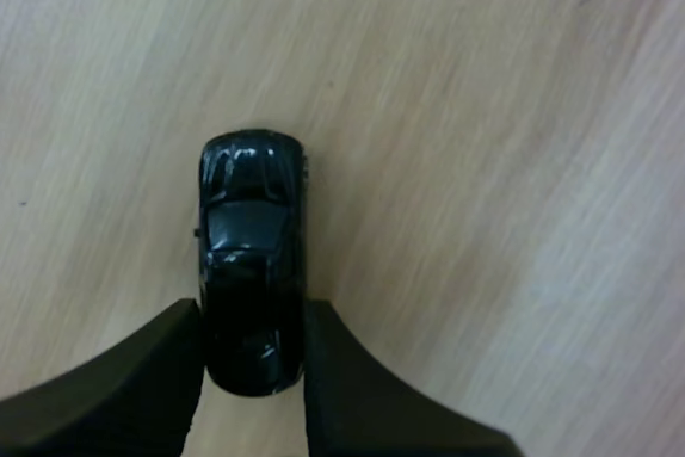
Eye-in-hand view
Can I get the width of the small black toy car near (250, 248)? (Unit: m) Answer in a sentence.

The width across the small black toy car near (250, 248) works out to 0.026 metres.

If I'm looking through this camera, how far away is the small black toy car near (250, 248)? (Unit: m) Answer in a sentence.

The distance from the camera to the small black toy car near (250, 248) is 0.109 metres.

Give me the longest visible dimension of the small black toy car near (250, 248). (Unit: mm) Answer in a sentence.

Based on the photo, the length of the small black toy car near (250, 248) is estimated at 67 millimetres.

